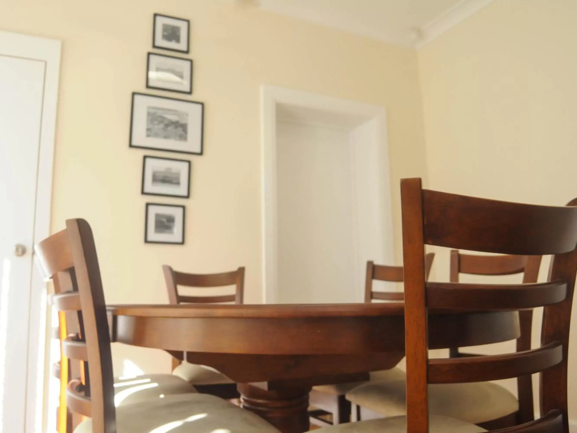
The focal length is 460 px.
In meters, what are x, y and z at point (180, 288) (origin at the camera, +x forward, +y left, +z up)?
(2.77, 0.65, -0.44)

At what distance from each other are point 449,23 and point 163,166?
2451mm

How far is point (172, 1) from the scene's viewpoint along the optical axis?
3.02m

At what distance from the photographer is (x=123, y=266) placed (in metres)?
2.62

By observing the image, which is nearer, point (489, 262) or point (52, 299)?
point (52, 299)

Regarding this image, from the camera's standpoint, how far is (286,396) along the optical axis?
1.37 metres

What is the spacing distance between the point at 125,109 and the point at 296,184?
52.8 inches

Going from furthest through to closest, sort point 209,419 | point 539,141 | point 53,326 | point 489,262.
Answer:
point 539,141
point 53,326
point 489,262
point 209,419

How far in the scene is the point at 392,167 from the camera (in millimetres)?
3592

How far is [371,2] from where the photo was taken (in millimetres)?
3357

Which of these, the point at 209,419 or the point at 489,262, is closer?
the point at 209,419

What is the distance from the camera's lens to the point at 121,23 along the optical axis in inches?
112

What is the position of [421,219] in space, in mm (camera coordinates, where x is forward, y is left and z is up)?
(738, -210, -5)

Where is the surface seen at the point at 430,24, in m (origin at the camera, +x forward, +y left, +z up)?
(3.67, -1.12, 1.51)

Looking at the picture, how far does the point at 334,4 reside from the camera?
133 inches

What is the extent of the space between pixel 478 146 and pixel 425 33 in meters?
1.10

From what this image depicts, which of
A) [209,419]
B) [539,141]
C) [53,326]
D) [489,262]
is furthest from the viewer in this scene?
[539,141]

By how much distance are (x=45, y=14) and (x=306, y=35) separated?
68.6 inches

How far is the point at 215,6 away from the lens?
124 inches

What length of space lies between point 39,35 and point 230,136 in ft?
4.06

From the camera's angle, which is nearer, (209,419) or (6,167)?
(209,419)

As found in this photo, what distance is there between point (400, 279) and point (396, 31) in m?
2.39

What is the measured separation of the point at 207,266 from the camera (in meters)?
2.83
